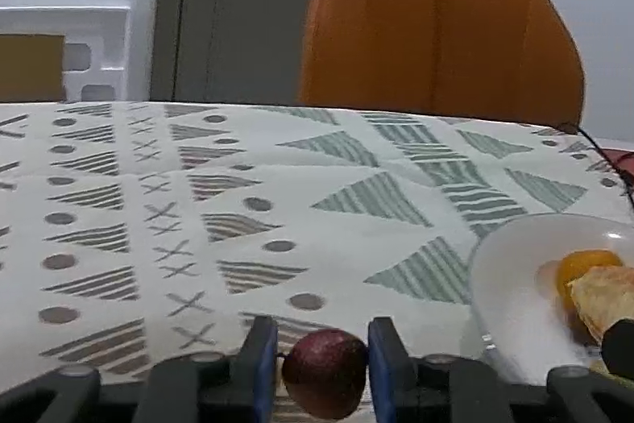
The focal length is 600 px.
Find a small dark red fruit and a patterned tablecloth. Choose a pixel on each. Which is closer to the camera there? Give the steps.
Small dark red fruit: at (325, 371), depth ≈ 12.9 cm
Patterned tablecloth: at (90, 214), depth ≈ 34.2 cm
Compare the depths: 12.9 < 34.2
Closer to the camera: small dark red fruit
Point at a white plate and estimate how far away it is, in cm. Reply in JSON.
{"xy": [509, 288], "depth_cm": 31.1}
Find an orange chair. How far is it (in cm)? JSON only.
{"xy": [441, 29], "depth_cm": 85.0}
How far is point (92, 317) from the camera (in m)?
0.260
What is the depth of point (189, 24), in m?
1.629
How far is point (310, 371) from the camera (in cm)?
12.9
